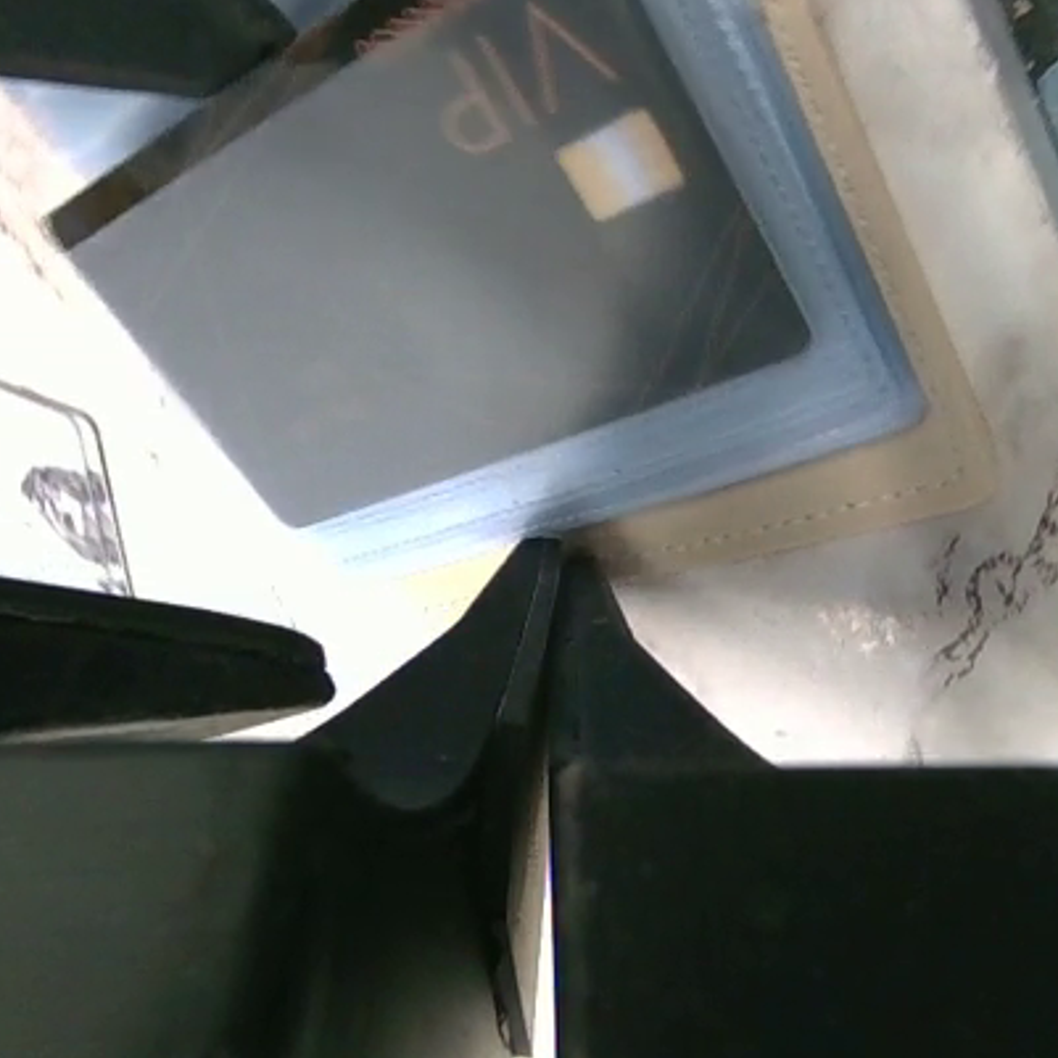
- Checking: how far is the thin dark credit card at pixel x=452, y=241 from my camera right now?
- 12.3 centimetres
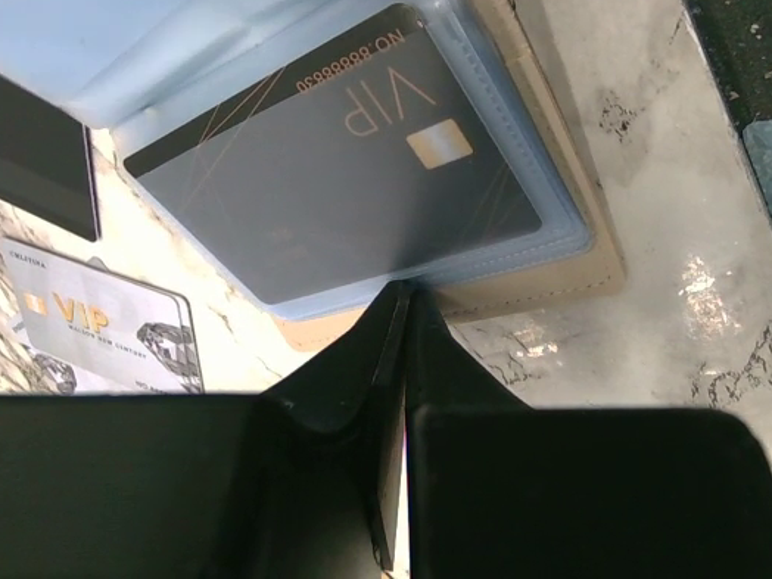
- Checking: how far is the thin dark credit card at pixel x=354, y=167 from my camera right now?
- 12.4 centimetres
